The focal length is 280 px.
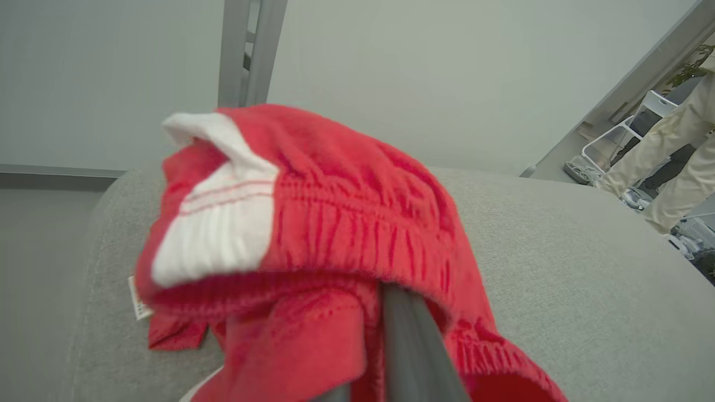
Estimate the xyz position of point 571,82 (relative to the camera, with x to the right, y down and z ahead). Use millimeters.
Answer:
(558, -367, 691)

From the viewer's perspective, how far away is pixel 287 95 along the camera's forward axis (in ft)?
1.691

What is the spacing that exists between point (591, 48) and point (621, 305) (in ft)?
2.134

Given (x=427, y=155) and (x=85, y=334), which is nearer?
(x=85, y=334)

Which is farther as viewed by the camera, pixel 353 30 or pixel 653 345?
pixel 353 30

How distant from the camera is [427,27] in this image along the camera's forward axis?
0.492 meters

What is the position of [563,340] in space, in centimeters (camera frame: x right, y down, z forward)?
(19.1, 11.1, 24.6)

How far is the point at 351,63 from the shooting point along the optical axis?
1.662 ft

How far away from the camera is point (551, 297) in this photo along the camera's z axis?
0.930 feet

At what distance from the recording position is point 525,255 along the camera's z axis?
1.056ft

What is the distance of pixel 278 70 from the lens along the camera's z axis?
47.9 centimetres

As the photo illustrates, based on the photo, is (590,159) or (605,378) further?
(590,159)

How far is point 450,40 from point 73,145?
0.712m

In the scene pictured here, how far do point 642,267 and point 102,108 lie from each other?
93.5 cm

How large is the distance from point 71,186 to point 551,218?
87.0 centimetres

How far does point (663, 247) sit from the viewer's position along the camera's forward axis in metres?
0.569

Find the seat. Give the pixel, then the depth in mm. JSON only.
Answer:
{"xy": [558, 234], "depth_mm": 393}

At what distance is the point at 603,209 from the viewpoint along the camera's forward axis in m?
0.579

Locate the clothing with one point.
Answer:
(346, 196)
